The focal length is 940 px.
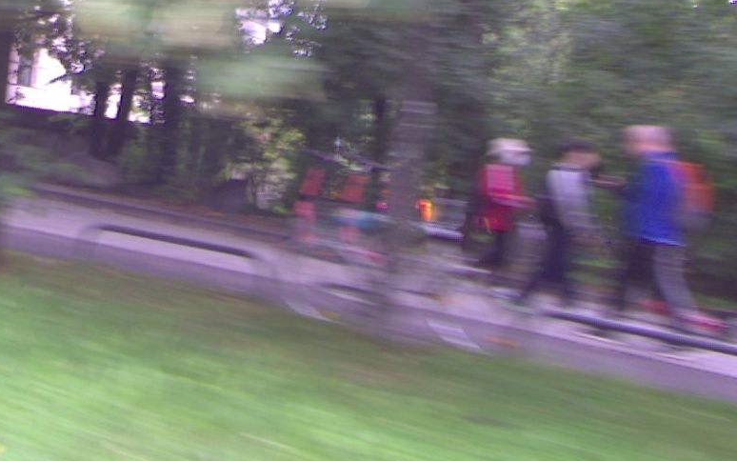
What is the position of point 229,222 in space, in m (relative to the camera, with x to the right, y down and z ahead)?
(-1.94, -0.10, 12.95)

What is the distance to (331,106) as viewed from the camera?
12039 mm

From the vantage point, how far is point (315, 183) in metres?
11.7

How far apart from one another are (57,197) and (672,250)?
28.9 feet

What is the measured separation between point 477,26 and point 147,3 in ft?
38.7

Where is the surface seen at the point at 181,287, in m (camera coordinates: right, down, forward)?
(-1.47, 0.44, 7.34)

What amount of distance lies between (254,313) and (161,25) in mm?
3936

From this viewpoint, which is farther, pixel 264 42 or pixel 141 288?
pixel 141 288

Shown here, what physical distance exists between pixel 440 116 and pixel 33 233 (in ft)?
17.8

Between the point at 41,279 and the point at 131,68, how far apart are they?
408cm

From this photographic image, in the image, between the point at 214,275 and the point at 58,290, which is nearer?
the point at 58,290

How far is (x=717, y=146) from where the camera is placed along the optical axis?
11.0 metres

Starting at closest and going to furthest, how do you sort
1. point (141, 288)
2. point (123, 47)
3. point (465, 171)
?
1. point (123, 47)
2. point (141, 288)
3. point (465, 171)

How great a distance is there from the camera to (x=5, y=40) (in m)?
6.49

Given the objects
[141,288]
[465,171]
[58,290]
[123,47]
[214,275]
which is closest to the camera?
[123,47]

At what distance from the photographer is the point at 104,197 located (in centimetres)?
1371

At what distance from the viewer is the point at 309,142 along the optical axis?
44.1 feet

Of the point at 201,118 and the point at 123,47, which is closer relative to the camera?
the point at 123,47

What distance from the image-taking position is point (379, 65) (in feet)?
38.0

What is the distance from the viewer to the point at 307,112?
41.1 feet

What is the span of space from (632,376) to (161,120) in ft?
37.6

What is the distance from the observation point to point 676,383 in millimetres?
7067

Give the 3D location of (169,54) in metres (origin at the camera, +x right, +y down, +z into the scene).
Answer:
(-0.69, -0.59, 3.20)
